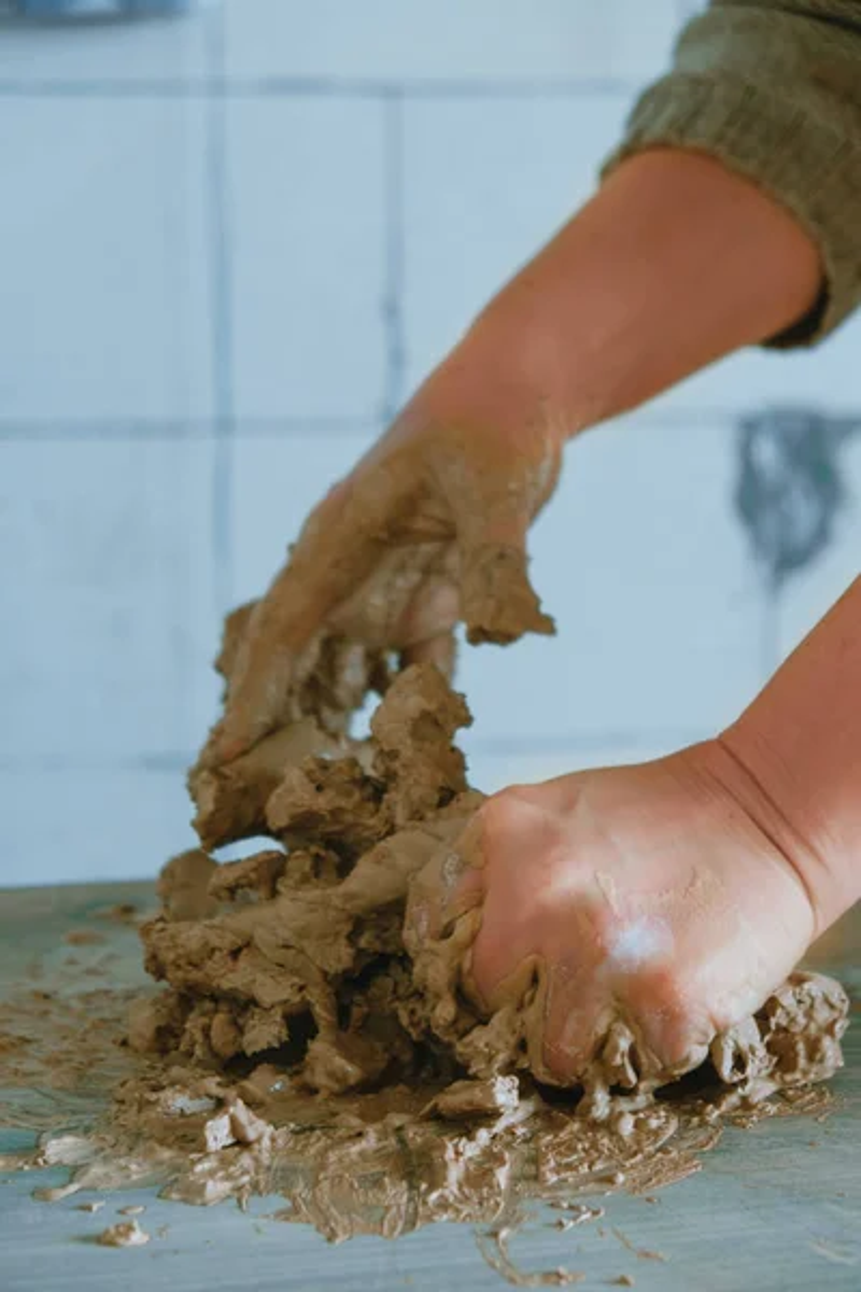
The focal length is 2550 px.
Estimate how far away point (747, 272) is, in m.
1.403
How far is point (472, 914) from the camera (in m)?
1.086
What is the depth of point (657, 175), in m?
1.398
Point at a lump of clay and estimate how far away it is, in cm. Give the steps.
Pixel: (349, 931)
Edges: (201, 834), (814, 1079)
Size in the image = sqrt((814 - 201)^2 + (1079 - 834)^2) = 660 px
Physical size: about 30.0 cm
Distance = focal length * physical size / size in the image = 2550 * 30.0 / 660 = 115.9 cm
